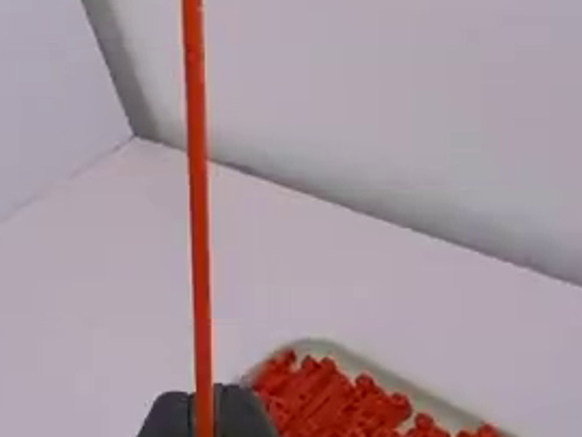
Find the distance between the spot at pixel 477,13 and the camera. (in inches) 20.9 inches.
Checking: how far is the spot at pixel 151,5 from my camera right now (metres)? 0.800 metres.
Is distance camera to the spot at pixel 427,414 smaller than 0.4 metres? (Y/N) N.
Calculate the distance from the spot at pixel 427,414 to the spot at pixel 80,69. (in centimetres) 53.6 centimetres.
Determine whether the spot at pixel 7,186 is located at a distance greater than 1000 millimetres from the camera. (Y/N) N.
